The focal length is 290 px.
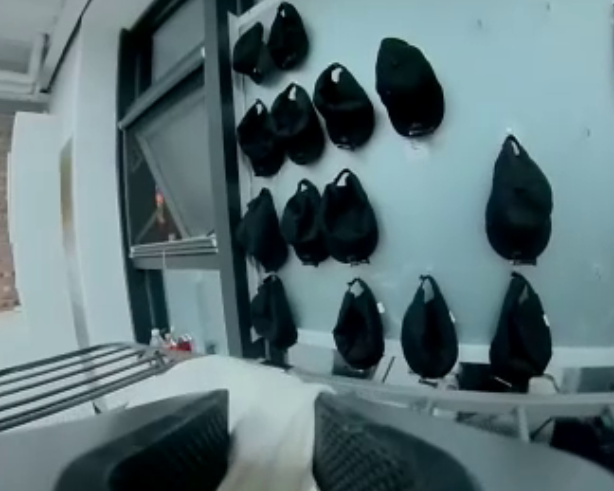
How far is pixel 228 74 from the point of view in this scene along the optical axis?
95.8cm

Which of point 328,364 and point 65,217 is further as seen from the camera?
point 65,217

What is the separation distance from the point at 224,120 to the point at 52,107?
7.074ft

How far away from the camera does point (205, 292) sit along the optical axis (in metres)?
1.50

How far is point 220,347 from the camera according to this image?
146.8 centimetres

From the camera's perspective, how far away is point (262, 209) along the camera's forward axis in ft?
3.04

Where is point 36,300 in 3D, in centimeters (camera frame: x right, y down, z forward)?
(-135.5, 27.7, 106.5)

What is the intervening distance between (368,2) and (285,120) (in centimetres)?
45.4

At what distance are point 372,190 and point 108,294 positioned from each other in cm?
150.6

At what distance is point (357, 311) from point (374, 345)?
4.17 inches

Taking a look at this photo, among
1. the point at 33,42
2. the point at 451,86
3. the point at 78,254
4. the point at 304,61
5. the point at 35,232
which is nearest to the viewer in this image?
the point at 451,86

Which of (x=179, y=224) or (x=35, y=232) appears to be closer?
(x=35, y=232)

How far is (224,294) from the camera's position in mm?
985

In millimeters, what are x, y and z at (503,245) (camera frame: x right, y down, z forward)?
(444, -2, 599)

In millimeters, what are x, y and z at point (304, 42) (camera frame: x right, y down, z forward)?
(7, -665, 839)

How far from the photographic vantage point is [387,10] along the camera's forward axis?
70.5 cm

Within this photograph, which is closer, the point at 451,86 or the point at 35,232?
the point at 451,86

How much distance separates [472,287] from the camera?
0.68 metres

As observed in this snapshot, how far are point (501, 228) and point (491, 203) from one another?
57 mm

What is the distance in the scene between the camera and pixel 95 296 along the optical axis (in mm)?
1329

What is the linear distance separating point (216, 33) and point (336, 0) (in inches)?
18.16

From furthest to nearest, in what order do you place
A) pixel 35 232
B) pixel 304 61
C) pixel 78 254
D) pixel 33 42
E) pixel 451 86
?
pixel 33 42
pixel 78 254
pixel 35 232
pixel 304 61
pixel 451 86

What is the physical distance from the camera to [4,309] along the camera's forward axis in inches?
60.27
